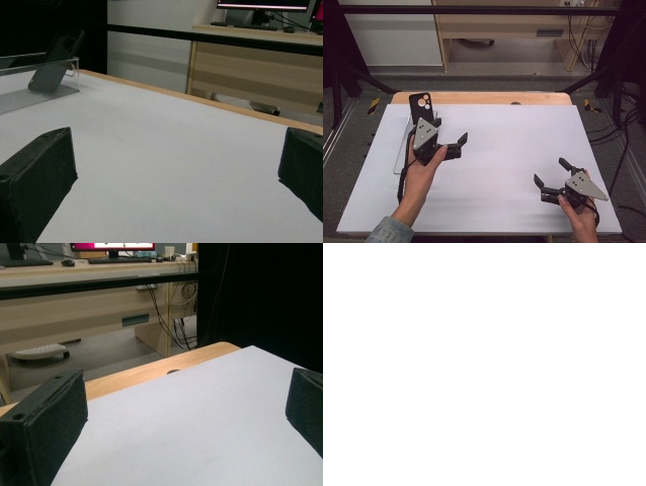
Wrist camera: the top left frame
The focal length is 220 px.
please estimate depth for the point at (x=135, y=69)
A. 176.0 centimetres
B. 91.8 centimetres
A
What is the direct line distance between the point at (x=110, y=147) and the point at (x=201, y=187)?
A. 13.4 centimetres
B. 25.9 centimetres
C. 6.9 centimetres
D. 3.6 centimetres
A
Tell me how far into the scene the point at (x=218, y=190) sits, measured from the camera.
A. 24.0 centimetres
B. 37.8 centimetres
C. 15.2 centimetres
A
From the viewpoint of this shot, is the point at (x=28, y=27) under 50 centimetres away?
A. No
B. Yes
A
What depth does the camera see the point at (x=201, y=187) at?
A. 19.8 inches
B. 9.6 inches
B
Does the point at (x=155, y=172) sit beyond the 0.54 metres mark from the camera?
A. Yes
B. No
B
